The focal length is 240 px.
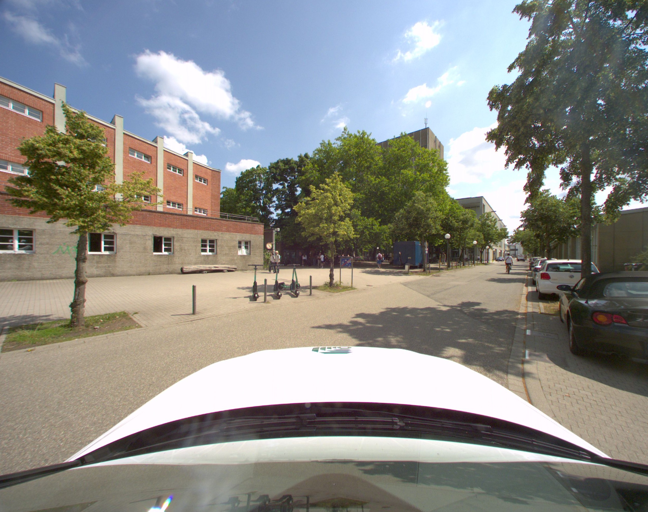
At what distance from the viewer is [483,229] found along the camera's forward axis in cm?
5095

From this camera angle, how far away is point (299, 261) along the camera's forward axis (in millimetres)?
34803

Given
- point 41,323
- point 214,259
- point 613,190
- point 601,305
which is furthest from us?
point 214,259

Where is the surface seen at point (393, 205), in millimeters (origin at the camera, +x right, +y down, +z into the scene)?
(8282, -6199, 30839)

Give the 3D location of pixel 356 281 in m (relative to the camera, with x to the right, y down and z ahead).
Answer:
(1.78, 1.70, 15.60)

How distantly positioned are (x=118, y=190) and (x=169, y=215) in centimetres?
1227

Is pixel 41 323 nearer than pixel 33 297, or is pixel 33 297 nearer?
pixel 41 323

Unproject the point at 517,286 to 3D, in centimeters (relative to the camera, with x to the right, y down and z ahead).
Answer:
(1026, 169, 1317)

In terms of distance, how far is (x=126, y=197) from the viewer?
5966 millimetres

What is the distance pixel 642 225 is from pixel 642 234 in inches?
23.7

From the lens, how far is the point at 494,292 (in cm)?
1082

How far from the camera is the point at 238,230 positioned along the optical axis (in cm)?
2004

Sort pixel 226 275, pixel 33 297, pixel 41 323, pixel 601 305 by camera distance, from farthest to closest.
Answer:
pixel 226 275 → pixel 33 297 → pixel 41 323 → pixel 601 305

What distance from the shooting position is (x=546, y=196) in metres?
16.3

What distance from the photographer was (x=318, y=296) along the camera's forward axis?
975cm

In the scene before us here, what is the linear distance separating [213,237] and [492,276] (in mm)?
22428

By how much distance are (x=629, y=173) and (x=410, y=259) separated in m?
19.8

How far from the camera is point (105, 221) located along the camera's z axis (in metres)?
5.32

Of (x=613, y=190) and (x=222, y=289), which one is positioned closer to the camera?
(x=613, y=190)

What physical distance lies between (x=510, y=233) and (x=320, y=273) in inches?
1837

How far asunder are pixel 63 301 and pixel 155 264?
839 centimetres

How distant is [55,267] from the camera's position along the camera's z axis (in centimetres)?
1233

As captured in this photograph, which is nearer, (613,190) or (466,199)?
(613,190)
